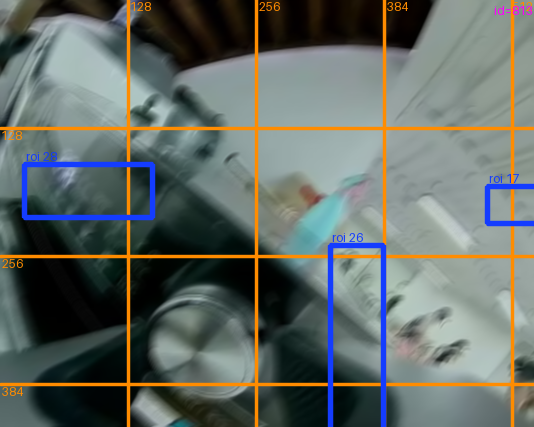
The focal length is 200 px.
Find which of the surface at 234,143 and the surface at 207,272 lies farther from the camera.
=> The surface at 234,143
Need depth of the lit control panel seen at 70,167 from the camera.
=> 4.8 in
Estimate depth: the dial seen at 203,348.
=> 3.2 in
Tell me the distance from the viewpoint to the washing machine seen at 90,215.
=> 4.5 in
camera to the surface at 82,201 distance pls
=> 4.6 in
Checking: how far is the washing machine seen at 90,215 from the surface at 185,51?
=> 81.9 in
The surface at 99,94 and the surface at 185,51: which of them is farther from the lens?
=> The surface at 185,51
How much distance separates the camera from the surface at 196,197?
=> 4.6 in
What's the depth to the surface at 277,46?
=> 59.1 in
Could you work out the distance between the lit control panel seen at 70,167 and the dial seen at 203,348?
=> 6.9 in
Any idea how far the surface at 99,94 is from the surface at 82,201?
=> 22.1 in
